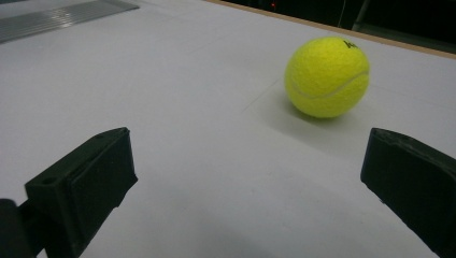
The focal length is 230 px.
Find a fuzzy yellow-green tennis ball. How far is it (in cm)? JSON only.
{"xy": [327, 72], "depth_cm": 16.6}
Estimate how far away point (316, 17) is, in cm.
152.6
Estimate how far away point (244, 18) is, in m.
0.42
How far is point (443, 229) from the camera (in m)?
0.07
